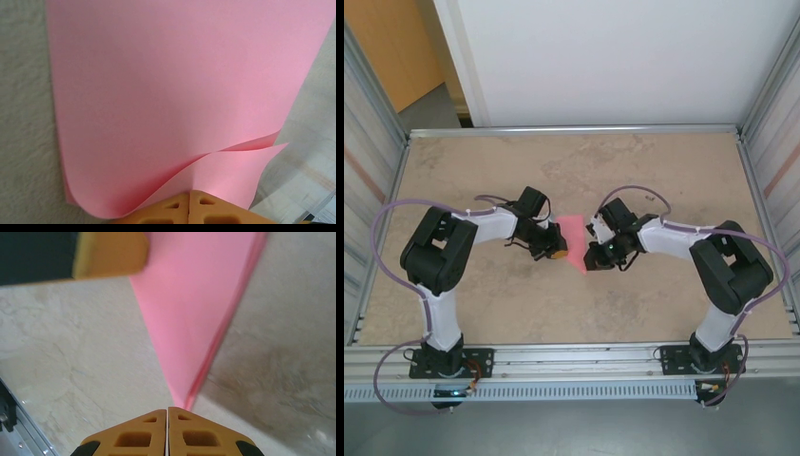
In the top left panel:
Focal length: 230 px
How far away is the paper at pixel (x=175, y=84) from the hand's fingertips? Give it in cm.
5.3 centimeters
